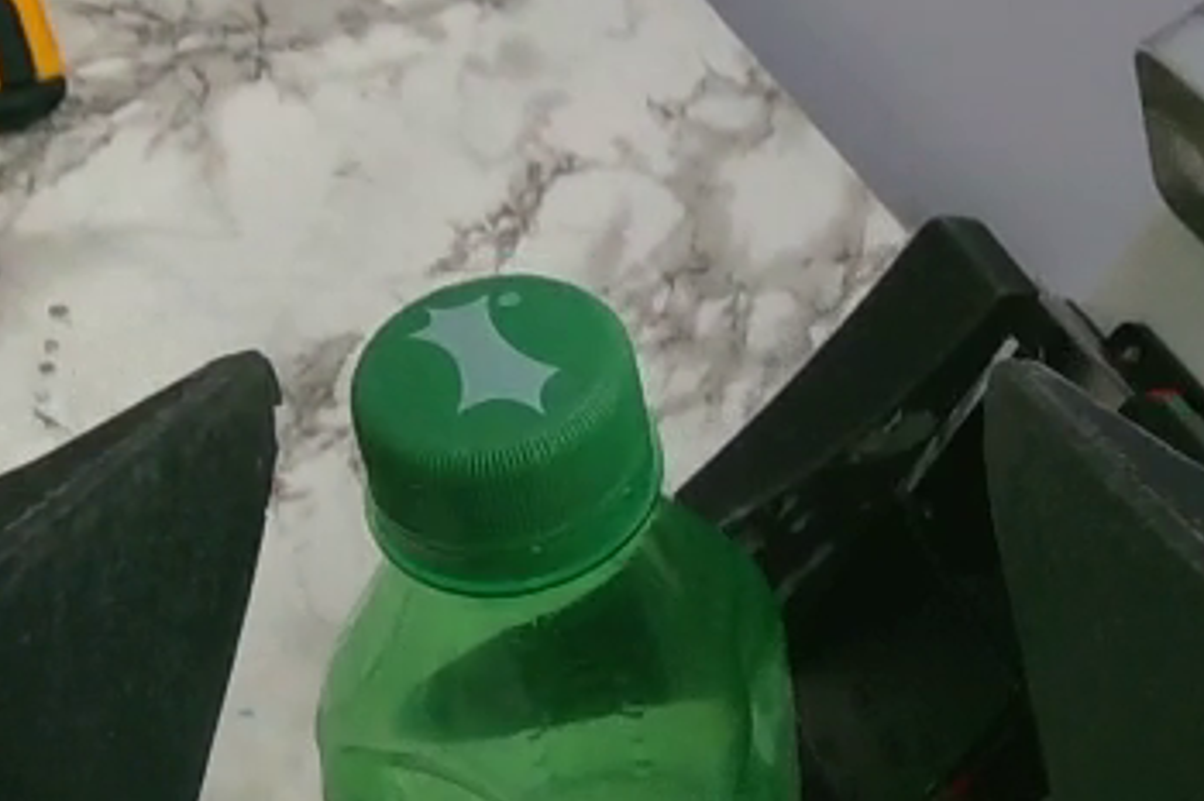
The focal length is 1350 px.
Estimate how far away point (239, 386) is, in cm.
13.8
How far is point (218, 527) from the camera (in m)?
0.132
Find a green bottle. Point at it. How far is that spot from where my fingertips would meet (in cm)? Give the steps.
Where the fingertips would meet: at (627, 390), depth ~ 14.9 cm
Green bottle: at (559, 761), depth ~ 14.7 cm
Ahead = object depth - fingertip depth = 14.7 - 14.9 = -0.2 cm
Right of the fingertips ~ -0.7 cm
Down from the fingertips ~ 4.0 cm
Total distance = sqrt(ahead**2 + right**2 + down**2) = sqrt((-0.2)**2 + (-0.7)**2 + 4.0**2) = 4.1 cm
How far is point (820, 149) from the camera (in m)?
0.700
